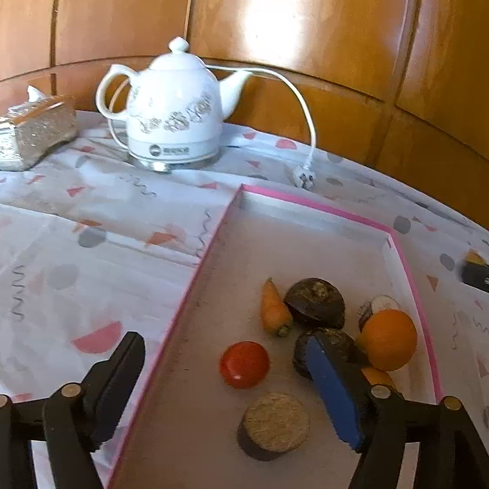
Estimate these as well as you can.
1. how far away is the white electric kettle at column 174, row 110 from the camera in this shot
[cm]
about 31cm
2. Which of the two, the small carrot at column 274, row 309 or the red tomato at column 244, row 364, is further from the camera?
the small carrot
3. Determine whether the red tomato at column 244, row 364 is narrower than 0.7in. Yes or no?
no
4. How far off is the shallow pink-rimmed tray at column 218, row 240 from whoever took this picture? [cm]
about 23cm
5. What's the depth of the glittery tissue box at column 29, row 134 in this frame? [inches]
about 13in
